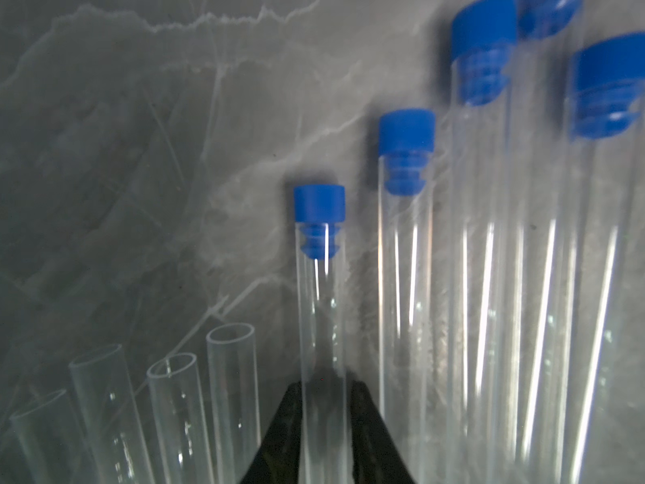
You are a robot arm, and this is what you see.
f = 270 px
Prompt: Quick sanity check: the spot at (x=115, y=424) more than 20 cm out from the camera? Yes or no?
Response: no

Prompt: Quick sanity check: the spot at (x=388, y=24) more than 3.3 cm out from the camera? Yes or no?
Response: yes

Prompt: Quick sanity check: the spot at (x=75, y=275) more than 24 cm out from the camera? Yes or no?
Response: no

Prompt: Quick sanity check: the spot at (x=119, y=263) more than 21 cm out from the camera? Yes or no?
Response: no

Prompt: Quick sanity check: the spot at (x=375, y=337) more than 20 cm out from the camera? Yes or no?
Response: no

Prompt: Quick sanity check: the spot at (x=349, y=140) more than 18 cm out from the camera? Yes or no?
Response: no

